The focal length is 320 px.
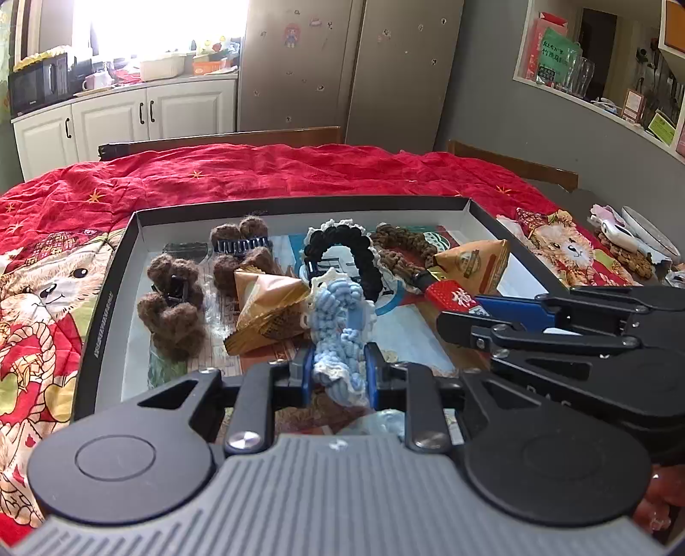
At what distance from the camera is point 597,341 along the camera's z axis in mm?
92

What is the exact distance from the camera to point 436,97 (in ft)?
4.15

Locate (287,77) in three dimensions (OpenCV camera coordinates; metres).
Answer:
(-0.199, -0.750, 1.052)

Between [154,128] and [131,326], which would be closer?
[131,326]

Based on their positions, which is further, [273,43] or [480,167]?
[273,43]

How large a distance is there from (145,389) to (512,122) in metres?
1.36

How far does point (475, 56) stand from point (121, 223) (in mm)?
1504

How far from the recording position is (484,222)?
29.3 cm

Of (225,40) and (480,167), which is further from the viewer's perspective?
(225,40)

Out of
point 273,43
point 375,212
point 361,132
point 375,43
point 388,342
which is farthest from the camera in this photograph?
point 361,132

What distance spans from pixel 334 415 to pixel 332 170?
33.8 centimetres

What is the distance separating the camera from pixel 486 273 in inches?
8.43

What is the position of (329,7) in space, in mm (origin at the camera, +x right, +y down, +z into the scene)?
(-37, -1002, 897)

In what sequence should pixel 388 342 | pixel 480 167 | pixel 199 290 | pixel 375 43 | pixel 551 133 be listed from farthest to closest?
pixel 375 43 → pixel 551 133 → pixel 480 167 → pixel 388 342 → pixel 199 290

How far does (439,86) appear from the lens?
123.1cm

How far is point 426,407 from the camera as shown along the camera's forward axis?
74 mm

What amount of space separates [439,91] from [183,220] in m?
1.42

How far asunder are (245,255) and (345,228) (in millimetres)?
74

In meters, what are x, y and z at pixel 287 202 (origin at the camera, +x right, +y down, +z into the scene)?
(-0.042, -0.056, 0.255)

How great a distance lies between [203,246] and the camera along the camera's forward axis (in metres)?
0.24

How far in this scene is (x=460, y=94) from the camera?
125.5cm

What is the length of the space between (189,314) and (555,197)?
28.21 inches

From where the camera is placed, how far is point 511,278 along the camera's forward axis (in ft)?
0.83
